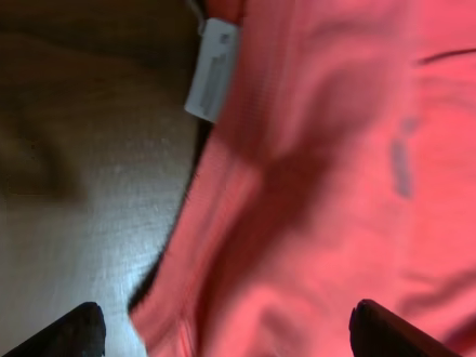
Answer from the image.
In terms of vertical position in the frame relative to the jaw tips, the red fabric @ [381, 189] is further up.
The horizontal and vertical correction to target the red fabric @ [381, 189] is 0.072 metres to the right and 0.002 metres up.
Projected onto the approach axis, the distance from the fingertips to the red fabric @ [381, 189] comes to 0.077 metres.
